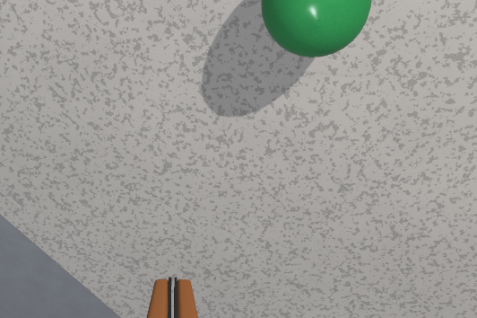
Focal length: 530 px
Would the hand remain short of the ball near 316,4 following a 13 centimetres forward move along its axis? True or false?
False

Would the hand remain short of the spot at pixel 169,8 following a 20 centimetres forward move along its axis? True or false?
False

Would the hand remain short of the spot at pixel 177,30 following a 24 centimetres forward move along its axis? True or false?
False

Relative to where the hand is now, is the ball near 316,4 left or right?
Looks like right.

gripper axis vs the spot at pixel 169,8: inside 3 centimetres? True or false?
False

